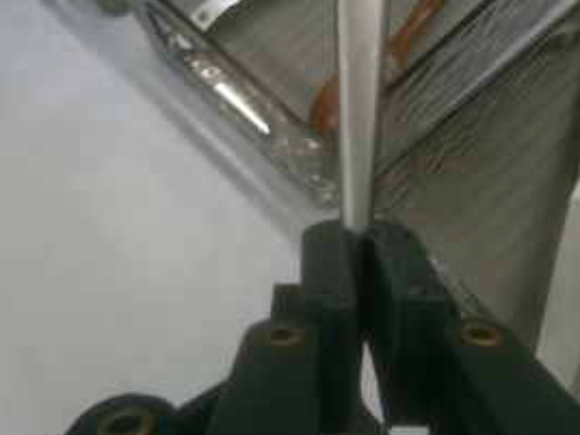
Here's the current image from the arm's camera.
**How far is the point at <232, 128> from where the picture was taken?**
~260 mm.

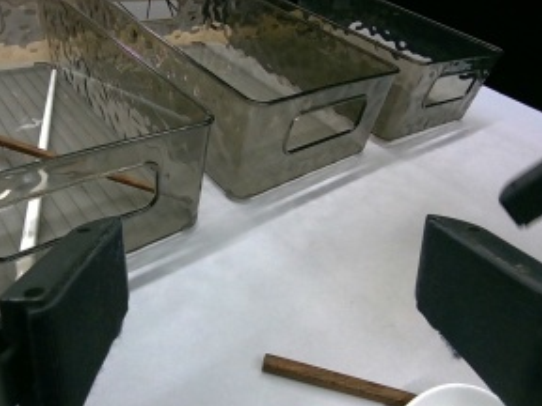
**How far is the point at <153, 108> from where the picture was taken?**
~254 mm.

